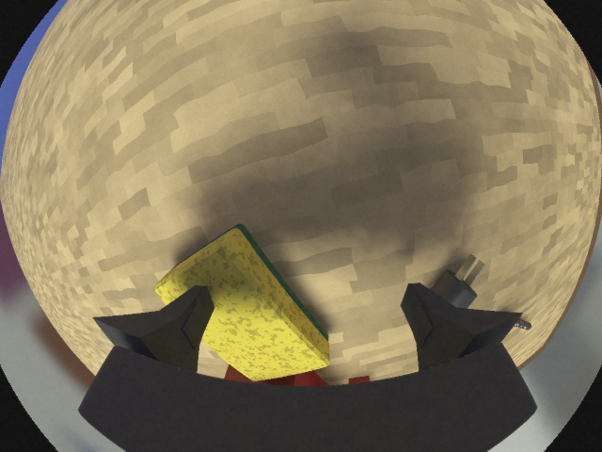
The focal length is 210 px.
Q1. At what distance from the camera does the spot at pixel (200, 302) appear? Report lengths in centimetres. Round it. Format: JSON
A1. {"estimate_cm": 8}

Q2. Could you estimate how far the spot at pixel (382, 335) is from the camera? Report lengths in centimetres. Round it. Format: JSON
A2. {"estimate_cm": 14}

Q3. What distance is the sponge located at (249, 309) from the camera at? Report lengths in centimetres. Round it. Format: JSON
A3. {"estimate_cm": 10}

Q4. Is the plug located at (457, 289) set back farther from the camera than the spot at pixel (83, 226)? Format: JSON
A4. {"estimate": false}

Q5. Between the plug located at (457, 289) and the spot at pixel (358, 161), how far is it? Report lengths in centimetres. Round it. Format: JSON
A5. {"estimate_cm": 9}

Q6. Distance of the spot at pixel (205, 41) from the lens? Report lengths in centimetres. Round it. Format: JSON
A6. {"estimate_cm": 7}

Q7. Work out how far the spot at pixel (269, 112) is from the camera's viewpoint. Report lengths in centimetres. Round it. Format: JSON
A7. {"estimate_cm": 9}

